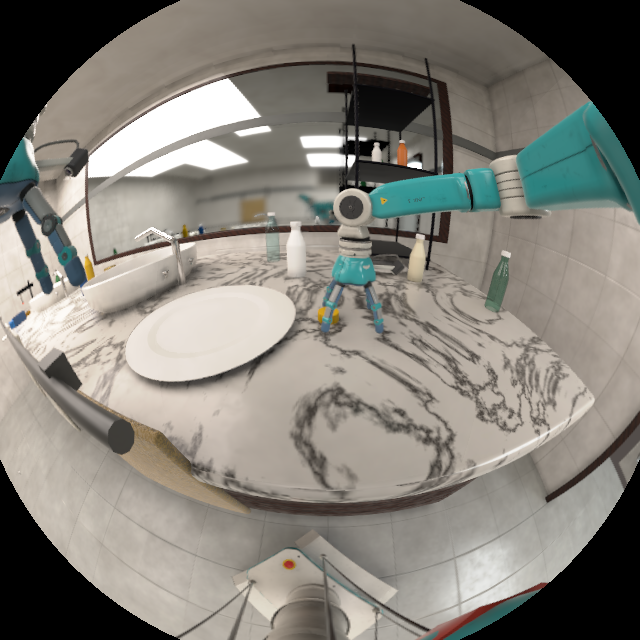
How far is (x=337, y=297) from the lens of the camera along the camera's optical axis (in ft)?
1.23

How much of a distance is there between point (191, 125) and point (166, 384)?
1.95m

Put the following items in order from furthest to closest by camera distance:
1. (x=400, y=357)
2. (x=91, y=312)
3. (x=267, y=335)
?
(x=91, y=312) > (x=267, y=335) > (x=400, y=357)

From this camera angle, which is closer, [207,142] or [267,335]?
[267,335]

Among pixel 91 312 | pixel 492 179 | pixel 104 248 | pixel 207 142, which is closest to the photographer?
pixel 492 179

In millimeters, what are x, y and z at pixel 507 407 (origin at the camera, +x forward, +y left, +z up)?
(220, -300, -140)

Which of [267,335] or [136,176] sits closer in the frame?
[267,335]

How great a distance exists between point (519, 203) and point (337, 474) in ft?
1.33

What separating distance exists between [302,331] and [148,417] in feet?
1.07

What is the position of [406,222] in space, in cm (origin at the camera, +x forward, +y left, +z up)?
(133.5, -63.2, 71.3)

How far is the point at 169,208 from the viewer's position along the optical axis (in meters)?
1.28

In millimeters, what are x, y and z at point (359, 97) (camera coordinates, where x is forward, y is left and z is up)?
(566, -183, 1030)

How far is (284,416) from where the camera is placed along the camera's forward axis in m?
0.25

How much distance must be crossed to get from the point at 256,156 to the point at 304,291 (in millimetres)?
1256

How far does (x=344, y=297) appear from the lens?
584 mm

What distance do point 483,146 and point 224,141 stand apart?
6.769 feet

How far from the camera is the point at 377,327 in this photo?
0.38m

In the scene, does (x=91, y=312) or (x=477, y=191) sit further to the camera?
(x=91, y=312)

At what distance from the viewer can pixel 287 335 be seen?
414mm

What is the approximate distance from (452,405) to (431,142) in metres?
1.73

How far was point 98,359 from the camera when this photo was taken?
294 mm

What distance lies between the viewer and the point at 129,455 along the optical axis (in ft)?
0.66

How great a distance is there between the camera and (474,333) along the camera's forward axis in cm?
41.4
